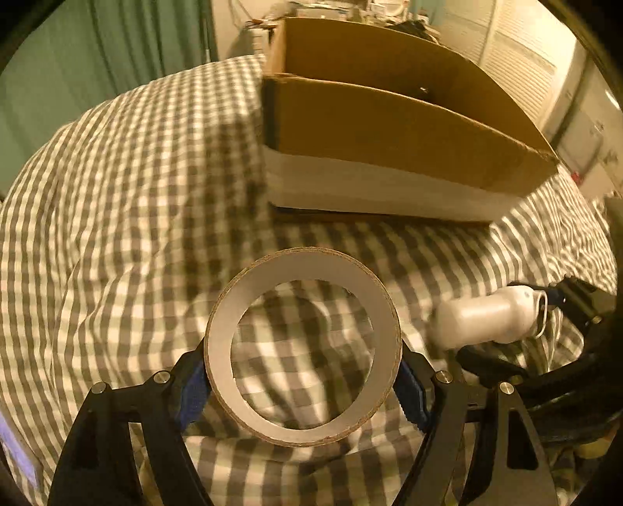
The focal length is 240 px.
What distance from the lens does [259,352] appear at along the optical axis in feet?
0.396

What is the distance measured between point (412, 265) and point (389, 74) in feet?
0.724

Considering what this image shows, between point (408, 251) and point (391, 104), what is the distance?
0.106 meters

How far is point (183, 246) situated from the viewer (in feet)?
0.539

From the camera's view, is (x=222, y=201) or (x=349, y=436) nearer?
(x=349, y=436)

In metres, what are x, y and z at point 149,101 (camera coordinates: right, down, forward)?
(-0.217, -0.235, 0.227)

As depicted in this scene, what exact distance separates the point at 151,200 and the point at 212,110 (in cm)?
13.7

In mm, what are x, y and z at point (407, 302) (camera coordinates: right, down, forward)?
(67, 23, 142)

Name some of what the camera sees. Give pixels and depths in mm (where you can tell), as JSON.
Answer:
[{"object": "cardboard box", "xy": [389, 129], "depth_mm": 90}, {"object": "checked bedcover", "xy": [136, 175], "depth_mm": 182}, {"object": "green curtain", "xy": [97, 70]}]

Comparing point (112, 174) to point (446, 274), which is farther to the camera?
point (112, 174)

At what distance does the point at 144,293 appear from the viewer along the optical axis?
0.145 metres

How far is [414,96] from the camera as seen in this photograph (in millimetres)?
215

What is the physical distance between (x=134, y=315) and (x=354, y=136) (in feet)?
0.566

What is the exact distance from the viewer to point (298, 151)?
10.7 cm

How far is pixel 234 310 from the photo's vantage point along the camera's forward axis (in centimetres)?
10.2

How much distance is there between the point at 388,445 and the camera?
0.098 metres

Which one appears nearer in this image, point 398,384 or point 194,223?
point 398,384

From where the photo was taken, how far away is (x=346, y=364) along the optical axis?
0.410ft
